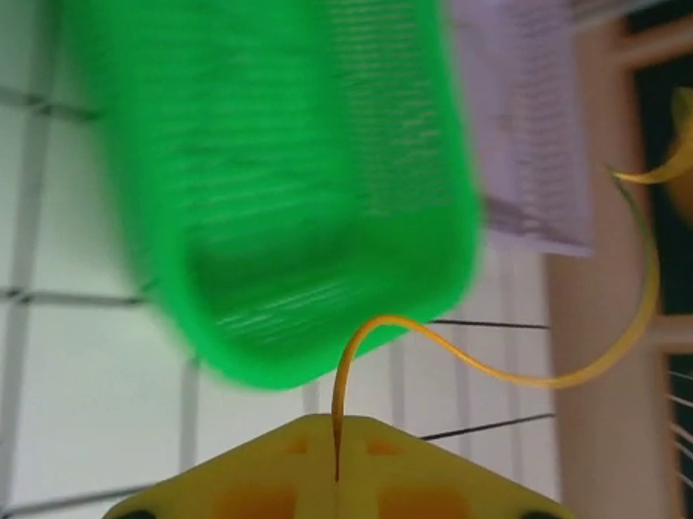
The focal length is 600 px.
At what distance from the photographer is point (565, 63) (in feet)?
2.155

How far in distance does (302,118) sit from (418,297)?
16.3cm

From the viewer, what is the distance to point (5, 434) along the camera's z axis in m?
0.275

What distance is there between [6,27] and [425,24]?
0.267 m

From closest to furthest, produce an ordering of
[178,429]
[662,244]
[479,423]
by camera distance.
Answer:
1. [178,429]
2. [479,423]
3. [662,244]

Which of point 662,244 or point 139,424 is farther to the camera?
point 662,244

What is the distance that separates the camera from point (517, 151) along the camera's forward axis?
2.263 ft

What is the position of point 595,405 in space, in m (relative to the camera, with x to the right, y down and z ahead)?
(0.298, 0.174, 0.729)

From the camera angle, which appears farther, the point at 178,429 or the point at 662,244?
the point at 662,244

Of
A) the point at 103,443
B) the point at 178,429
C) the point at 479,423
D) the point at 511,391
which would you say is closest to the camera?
the point at 103,443

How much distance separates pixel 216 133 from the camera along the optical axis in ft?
1.250

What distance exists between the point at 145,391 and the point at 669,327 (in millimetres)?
597

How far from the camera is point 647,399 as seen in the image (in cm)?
69.5

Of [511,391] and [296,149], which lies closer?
[296,149]

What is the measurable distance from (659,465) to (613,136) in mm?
391

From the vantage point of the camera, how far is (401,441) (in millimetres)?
83

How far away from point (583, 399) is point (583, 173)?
282mm

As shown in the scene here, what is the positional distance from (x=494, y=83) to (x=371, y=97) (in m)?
0.297

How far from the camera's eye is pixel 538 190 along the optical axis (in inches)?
26.36

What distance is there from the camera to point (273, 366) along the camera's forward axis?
27.6cm

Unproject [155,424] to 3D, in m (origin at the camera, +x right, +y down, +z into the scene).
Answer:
(-0.106, 0.092, 0.333)

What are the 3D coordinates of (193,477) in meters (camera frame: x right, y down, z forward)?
(-0.019, 0.026, 0.073)

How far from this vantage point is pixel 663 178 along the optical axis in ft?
2.319
